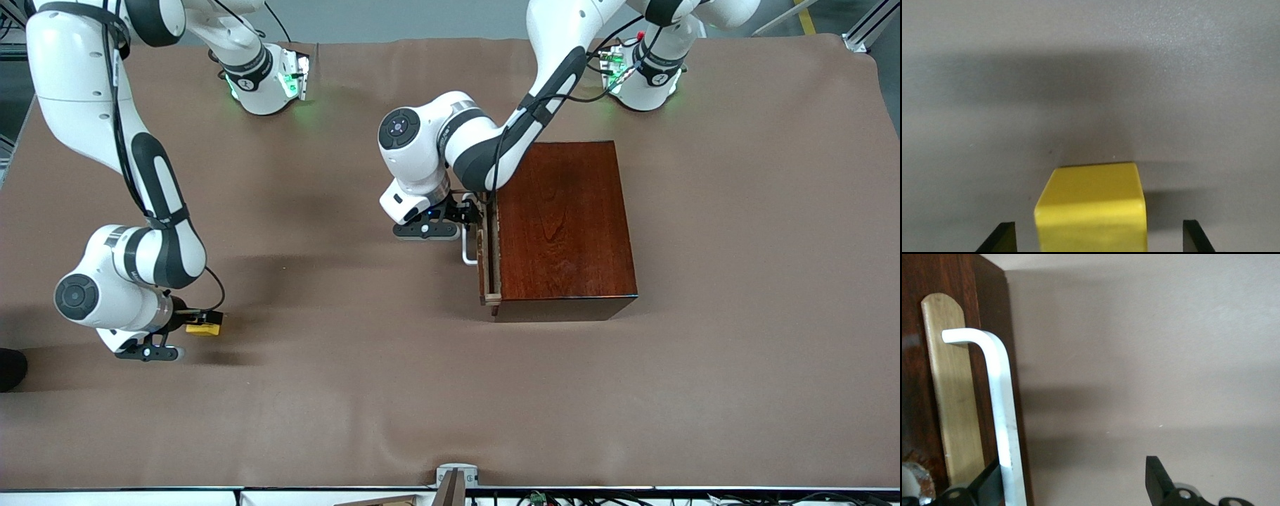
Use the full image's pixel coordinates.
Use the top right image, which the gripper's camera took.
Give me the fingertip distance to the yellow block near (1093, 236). 37 mm.
